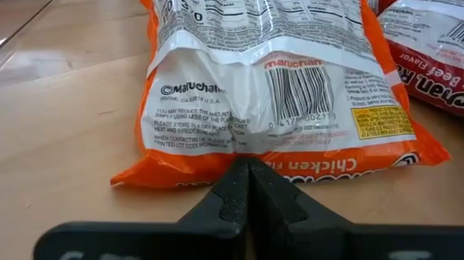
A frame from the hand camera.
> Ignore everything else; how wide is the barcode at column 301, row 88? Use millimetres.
19 mm.
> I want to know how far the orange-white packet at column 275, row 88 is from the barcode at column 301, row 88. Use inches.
0.5 in.
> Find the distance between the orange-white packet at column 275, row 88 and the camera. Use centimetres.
10.7 cm.
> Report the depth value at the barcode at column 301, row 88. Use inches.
4.4 in.
